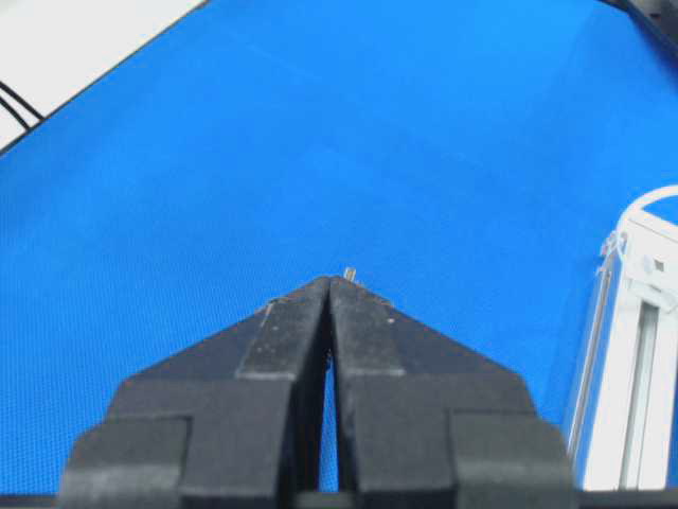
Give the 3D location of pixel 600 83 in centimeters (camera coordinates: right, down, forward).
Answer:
(16.7, -11.4, 43.3)

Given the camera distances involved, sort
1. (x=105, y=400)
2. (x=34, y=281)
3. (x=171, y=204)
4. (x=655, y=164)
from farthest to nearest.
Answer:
(x=655, y=164)
(x=171, y=204)
(x=34, y=281)
(x=105, y=400)

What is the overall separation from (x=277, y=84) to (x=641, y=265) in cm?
20.1

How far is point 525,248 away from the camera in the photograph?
0.32 meters

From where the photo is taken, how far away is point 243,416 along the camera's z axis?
0.08 metres

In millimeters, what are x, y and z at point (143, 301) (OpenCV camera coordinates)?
(-73, 14, 262)

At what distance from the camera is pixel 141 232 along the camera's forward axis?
284 millimetres

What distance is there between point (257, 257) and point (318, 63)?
0.15m

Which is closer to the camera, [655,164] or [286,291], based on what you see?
[286,291]

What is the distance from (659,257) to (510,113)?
0.434ft

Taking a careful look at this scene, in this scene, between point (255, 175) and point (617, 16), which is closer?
point (255, 175)

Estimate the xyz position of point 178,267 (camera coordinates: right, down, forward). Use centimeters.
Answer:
(-6.3, 0.1, 27.6)

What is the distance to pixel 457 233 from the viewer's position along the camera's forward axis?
320mm

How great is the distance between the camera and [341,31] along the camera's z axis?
0.41 metres

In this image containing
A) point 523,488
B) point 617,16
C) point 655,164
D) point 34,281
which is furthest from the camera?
point 617,16

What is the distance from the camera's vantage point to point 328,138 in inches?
13.64

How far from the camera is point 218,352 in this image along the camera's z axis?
0.10 metres

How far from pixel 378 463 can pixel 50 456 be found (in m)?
0.17

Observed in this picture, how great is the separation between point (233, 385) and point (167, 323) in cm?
17.3

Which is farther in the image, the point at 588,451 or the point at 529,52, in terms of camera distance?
the point at 529,52

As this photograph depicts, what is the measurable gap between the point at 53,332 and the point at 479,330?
0.17 metres

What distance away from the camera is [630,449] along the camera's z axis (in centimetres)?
24.0

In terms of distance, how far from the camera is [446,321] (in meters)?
0.29
